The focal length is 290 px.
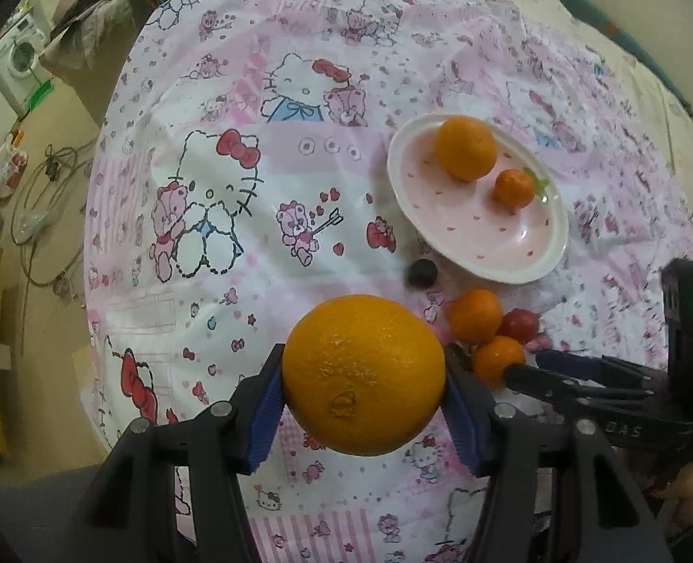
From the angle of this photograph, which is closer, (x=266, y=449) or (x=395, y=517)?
(x=266, y=449)

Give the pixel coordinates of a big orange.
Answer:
(362, 374)

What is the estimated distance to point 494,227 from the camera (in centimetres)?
25.7

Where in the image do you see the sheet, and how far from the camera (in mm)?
(227, 268), 196 mm

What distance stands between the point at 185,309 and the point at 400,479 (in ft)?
0.629

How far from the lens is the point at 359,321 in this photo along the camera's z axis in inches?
3.70

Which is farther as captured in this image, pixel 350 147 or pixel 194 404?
pixel 350 147

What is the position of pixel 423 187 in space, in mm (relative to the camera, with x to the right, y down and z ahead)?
(71, -88, 259)

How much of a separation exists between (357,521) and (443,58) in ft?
1.642

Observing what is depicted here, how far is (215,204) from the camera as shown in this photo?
0.208 meters

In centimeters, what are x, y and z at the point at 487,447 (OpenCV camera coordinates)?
(3.6, 4.4, 6.1)

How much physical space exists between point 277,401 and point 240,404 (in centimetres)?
1.7

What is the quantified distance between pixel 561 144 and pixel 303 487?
489 millimetres

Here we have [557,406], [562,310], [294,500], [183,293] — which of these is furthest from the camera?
[562,310]

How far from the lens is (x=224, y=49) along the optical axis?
246mm

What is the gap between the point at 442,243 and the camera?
23.6 cm

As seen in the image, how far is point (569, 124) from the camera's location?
306 mm

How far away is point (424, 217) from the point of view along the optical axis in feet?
0.799

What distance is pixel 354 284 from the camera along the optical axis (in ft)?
0.721
